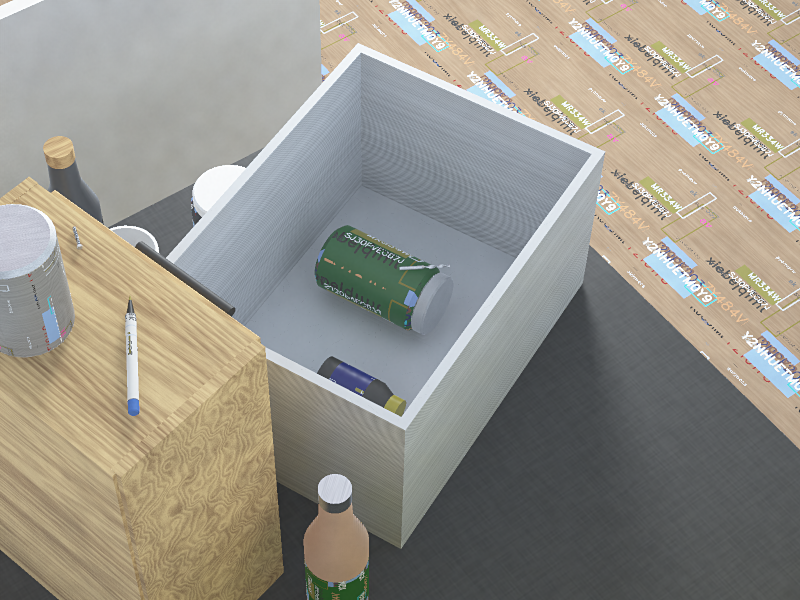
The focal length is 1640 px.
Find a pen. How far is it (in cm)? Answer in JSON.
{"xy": [132, 360], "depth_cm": 131.0}
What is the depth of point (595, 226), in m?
2.938
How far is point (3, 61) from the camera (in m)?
1.941
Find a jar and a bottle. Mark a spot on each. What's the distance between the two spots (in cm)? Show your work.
Jar: pixel (382, 281), depth ~ 177.1 cm
Bottle: pixel (336, 546), depth ~ 146.9 cm
Gap in the image plane ~ 24.3 cm
Depth gap = 177.1 - 146.9 = 30.2 cm
Straight-line distance = sqrt(gap in the image plane**2 + depth gap**2) = sqrt(24.3**2 + 30.2**2) = 38.8 cm
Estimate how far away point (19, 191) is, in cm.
142.7
